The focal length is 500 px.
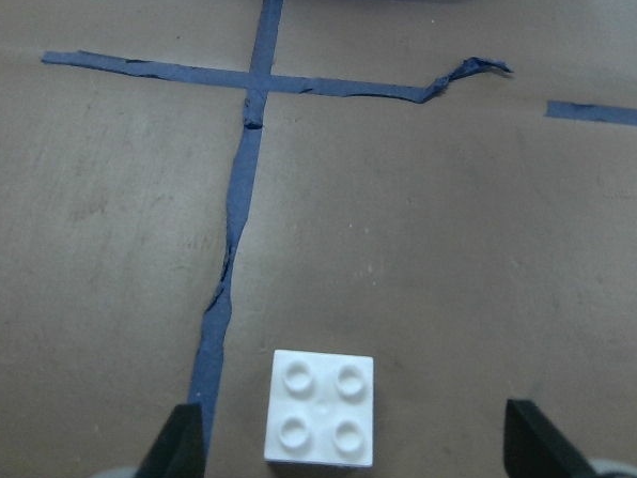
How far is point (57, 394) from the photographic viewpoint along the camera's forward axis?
168mm

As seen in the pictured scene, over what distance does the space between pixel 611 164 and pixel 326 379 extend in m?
0.16

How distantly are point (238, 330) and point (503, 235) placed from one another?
0.366 feet

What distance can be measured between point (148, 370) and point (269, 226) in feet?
0.23

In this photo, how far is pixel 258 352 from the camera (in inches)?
6.97

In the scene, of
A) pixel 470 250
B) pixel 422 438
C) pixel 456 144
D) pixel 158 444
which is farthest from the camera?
pixel 456 144

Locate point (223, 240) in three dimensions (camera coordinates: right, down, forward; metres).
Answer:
(-0.037, 0.000, 0.195)

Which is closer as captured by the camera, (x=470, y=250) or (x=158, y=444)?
(x=158, y=444)

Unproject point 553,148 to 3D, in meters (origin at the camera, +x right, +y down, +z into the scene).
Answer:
(0.105, -0.041, 0.222)

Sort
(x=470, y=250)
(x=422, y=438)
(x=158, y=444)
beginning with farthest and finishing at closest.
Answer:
(x=470, y=250) → (x=422, y=438) → (x=158, y=444)

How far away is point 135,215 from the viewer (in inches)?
7.81

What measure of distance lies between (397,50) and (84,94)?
14.8cm

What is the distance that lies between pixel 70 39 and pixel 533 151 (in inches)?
8.82

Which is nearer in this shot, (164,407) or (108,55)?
(164,407)

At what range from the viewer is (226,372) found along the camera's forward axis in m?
0.17

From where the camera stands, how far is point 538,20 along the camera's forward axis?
0.26 metres

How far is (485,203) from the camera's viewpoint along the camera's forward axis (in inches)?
8.19

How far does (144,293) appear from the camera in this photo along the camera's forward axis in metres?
0.18

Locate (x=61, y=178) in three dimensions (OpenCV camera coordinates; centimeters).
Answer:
(-10.6, -2.5, 20.4)

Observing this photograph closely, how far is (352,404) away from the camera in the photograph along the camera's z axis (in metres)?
0.15

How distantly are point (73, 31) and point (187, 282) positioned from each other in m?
0.15

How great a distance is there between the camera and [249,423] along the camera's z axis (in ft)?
0.55

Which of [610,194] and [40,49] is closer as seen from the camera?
[610,194]
